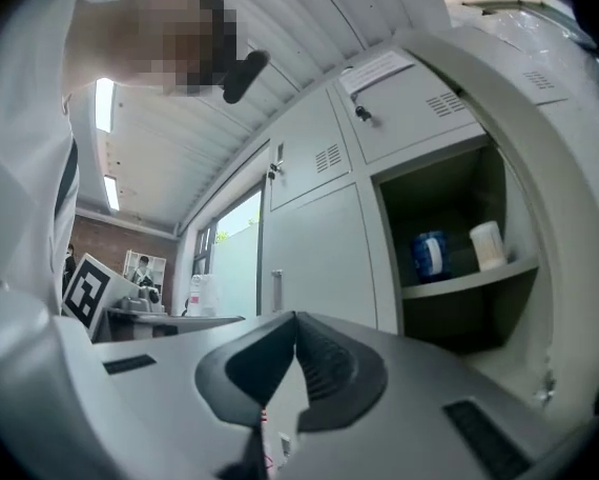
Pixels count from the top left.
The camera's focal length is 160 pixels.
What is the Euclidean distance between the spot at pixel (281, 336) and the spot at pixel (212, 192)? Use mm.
My estimate is 2818 mm.
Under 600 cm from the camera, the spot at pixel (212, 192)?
yep
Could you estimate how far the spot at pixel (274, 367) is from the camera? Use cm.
Its depth is about 8.4 cm.
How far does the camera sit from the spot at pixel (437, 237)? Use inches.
It's about 9.2 in away.
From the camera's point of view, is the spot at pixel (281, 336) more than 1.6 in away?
yep
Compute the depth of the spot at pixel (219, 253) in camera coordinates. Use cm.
Maybe 252.4 cm.
